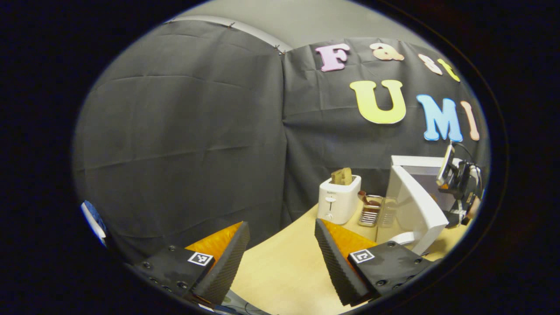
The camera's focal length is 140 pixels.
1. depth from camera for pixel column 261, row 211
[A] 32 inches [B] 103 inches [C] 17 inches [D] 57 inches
A
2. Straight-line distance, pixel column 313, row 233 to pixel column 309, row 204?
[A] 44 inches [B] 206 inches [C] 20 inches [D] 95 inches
C
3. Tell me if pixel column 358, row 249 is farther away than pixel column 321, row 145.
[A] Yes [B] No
B
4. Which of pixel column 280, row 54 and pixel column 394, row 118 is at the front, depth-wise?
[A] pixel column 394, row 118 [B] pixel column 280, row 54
A
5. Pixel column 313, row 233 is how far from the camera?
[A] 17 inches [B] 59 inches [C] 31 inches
A
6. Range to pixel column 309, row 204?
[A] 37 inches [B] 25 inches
A
